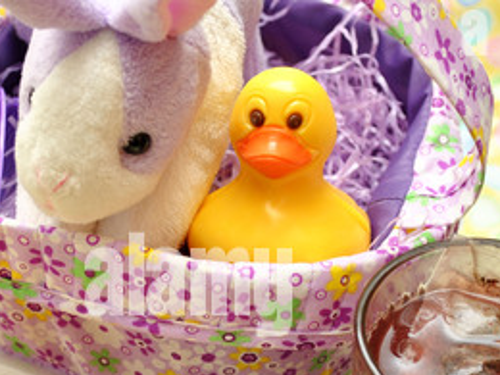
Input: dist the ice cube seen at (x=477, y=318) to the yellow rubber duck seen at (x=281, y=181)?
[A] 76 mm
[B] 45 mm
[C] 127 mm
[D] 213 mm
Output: [A]
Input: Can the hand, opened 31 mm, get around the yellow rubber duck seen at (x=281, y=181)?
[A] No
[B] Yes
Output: [A]
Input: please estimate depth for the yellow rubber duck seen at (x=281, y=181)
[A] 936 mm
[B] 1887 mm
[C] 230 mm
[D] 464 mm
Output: [D]
